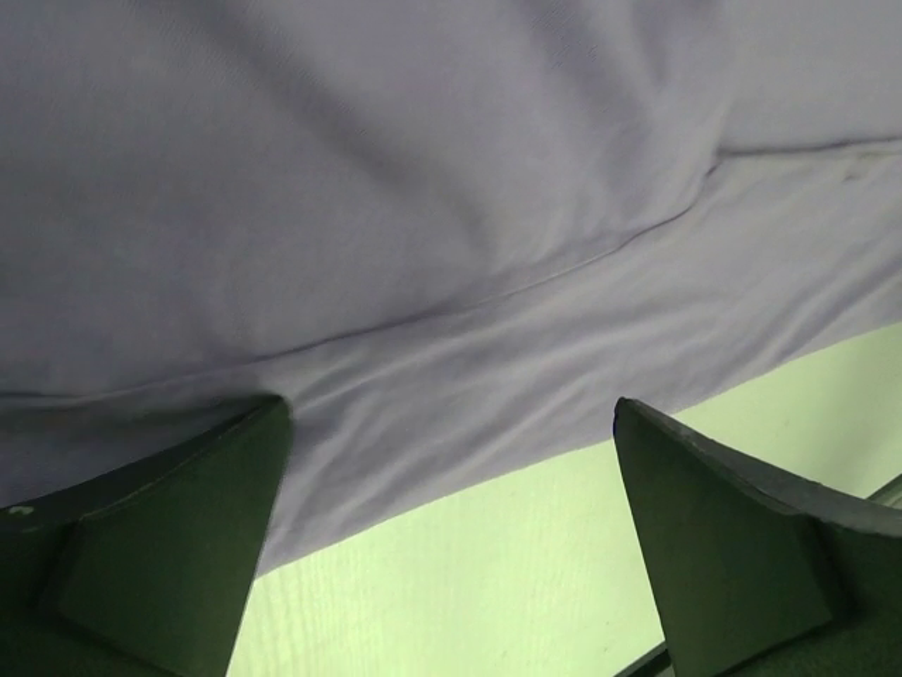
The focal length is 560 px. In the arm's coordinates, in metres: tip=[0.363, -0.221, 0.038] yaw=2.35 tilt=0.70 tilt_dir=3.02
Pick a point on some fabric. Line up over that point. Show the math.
Fabric: pixel (448, 226)
Going straight down, the gripper lands at: (402, 381)
Gap right in the image ≈ 0.016 m
Gap up in the image ≈ 0.045 m
Image right, in the arm's axes = (cos(yaw), sin(yaw)) = (cos(2.35), sin(2.35)) = (-0.703, 0.711)
Image up, in the arm's axes = (-sin(yaw), cos(yaw)) = (-0.711, -0.703)
Move = gap right × image right + gap up × image up = 0.016 × (-0.703, 0.711) + 0.045 × (-0.711, -0.703) = (-0.043, -0.020) m
New position = tip + move = (0.363, -0.221) + (-0.043, -0.020) = (0.320, -0.241) m
Distance to move = √((-0.043)² + (-0.020)²) = 0.047 m
Lined up already (within 0.02 m)? 0.047 ≥ 0.02, so no
